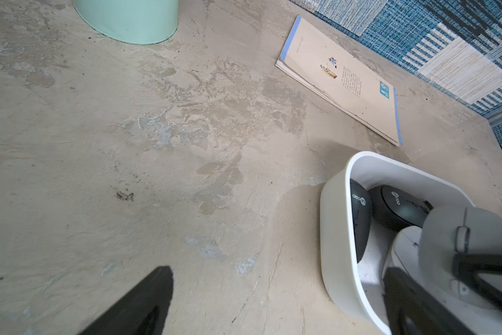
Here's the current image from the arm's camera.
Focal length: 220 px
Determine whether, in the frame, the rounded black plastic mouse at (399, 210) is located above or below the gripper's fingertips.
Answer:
above
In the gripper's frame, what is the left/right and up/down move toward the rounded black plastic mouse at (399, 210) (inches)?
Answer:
right 5.6 and down 3.6
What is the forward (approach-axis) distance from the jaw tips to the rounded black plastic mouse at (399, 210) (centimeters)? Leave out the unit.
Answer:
14.5
